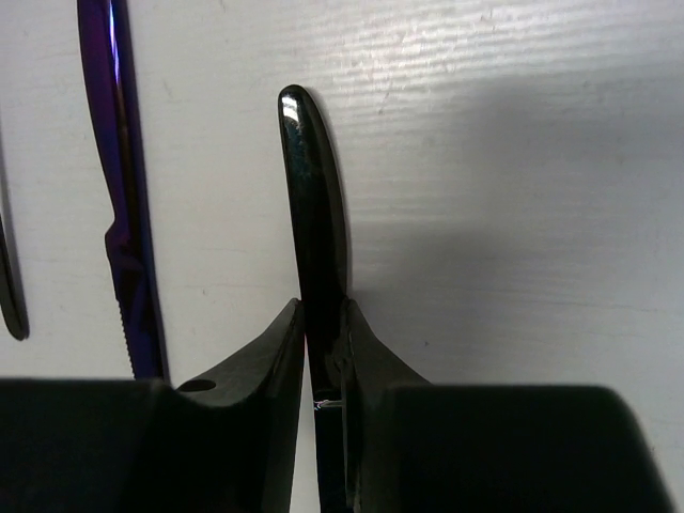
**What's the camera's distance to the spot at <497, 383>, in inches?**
About 5.6 inches

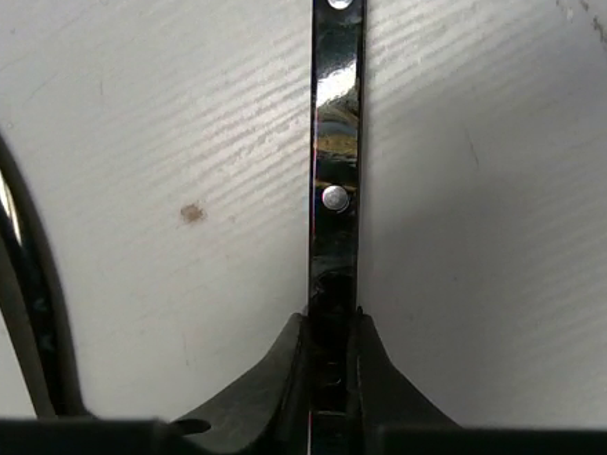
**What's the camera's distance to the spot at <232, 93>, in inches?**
About 5.6 inches

